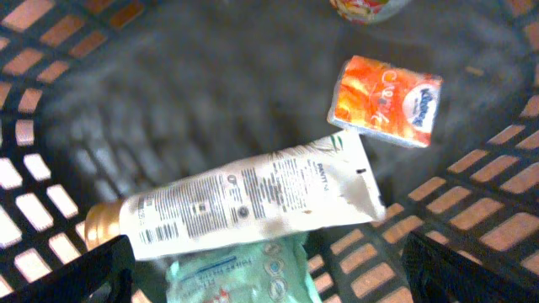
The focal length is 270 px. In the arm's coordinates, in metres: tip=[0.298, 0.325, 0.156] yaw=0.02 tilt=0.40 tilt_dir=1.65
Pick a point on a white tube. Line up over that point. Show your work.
White tube: pixel (301, 188)
Where the gripper would land: (272, 192)
Error right in the picture ≈ 0.021 m
Error up in the picture ≈ 0.002 m
Picture right, in the arm's axes = (cos(yaw), sin(yaw)) = (cos(0.02), sin(0.02)) = (1.000, 0.020)
Picture up, in the arm's axes = (-sin(yaw), cos(yaw)) = (-0.020, 1.000)
Move = error right * picture right + error up * picture up = 0.021 * (1.000, 0.020) + 0.002 * (-0.020, 1.000) = (0.021, 0.002) m
New position = tip + move = (0.298, 0.325) + (0.021, 0.002) = (0.319, 0.327) m
Length of the move = sqrt(0.021^2 + 0.002^2) = 0.021 m
Lined up before the move (within 0.02 m)? 0.021 >= 0.02, so no
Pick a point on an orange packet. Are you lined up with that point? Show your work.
Orange packet: pixel (386, 96)
Where the gripper would land: (272, 192)
Error right in the picture ≈ 0.081 m
Error up in the picture ≈ 0.069 m
Picture right, in the arm's axes = (cos(yaw), sin(yaw)) = (cos(0.02), sin(0.02)) = (1.000, 0.020)
Picture up, in the arm's axes = (-sin(yaw), cos(yaw)) = (-0.020, 1.000)
Move = error right * picture right + error up * picture up = 0.081 * (1.000, 0.020) + 0.069 * (-0.020, 1.000) = (0.080, 0.071) m
New position = tip + move = (0.298, 0.325) + (0.080, 0.071) = (0.378, 0.396) m
Length of the move = sqrt(0.080^2 + 0.071^2) = 0.107 m
Lined up (within 0.02 m)? 0.107 >= 0.02, so no
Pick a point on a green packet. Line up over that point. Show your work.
Green packet: pixel (255, 272)
Where the gripper would land: (272, 192)
Error right in the picture ≈ -0.010 m
Error up in the picture ≈ -0.052 m
Picture right, in the arm's axes = (cos(yaw), sin(yaw)) = (cos(0.02), sin(0.02)) = (1.000, 0.020)
Picture up, in the arm's axes = (-sin(yaw), cos(yaw)) = (-0.020, 1.000)
Move = error right * picture right + error up * picture up = -0.010 * (1.000, 0.020) + (-0.052) * (-0.020, 1.000) = (-0.009, -0.052) m
New position = tip + move = (0.298, 0.325) + (-0.009, -0.052) = (0.289, 0.273) m
Length of the move = sqrt((-0.009)^2 + (-0.052)^2) = 0.053 m
Lined up before the move (within 0.02 m)? 0.053 >= 0.02, so no
